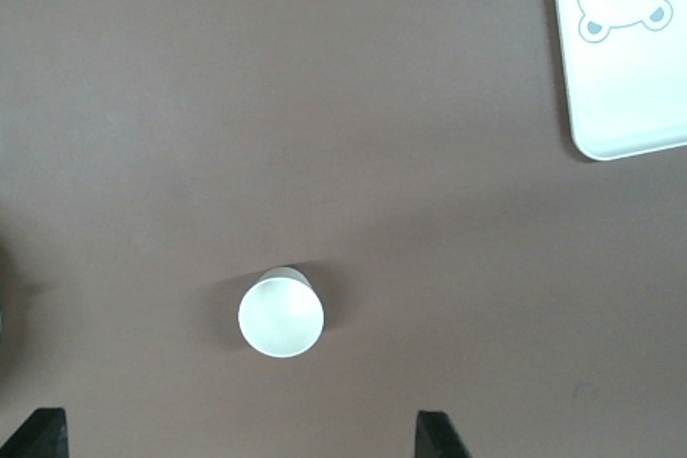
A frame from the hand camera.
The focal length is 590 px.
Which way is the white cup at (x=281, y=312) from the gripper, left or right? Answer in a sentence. With the gripper as reference, the white cup at (x=281, y=312) sits to the right.
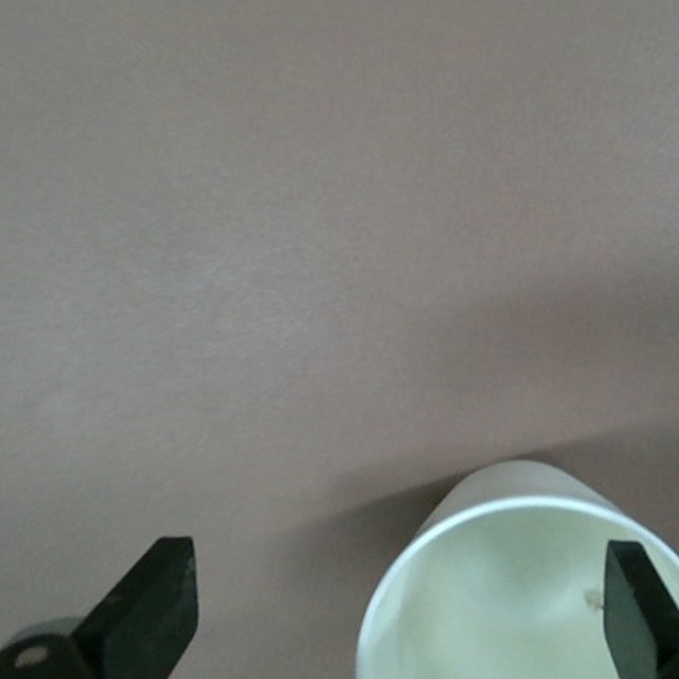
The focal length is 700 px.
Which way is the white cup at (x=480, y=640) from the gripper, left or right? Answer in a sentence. With the gripper as reference, the white cup at (x=480, y=640) sits to the right.
